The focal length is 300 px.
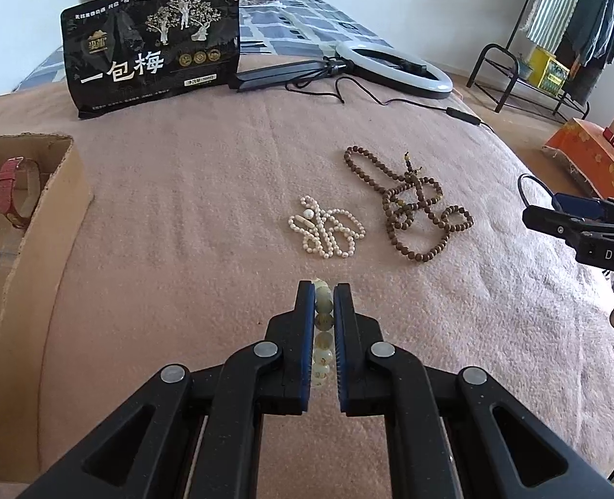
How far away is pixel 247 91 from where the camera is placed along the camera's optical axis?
0.359m

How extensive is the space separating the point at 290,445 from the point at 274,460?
0.014 metres

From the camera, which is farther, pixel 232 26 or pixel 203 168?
pixel 232 26

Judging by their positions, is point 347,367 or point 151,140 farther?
point 151,140

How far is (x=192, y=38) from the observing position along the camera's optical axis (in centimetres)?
28.9

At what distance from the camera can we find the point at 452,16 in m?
1.304

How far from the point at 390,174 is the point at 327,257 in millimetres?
128

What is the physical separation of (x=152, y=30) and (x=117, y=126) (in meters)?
0.127

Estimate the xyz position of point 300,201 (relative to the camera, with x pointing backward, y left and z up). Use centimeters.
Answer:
(-25.7, 0.5, 4.2)

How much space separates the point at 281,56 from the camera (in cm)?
45.0

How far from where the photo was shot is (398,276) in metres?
0.227

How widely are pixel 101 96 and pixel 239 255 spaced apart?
0.286 metres

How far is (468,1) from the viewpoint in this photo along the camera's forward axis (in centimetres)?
120.1

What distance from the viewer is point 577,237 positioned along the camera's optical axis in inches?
5.60

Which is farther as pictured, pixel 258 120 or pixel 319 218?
pixel 258 120

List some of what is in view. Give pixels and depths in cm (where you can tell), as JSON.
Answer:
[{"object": "black snack bag", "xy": [151, 47], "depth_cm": 26.9}, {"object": "open cardboard box", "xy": [6, 297]}, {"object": "pale green bead bracelet", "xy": [323, 322]}, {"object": "brown wooden bead necklace", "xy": [413, 214]}, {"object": "pink watch", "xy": [13, 190]}, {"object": "white pearl string", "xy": [326, 233]}]

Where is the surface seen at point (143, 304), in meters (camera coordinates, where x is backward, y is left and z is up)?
(-0.179, 0.111, -0.040)

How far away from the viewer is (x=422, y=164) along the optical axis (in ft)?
1.063
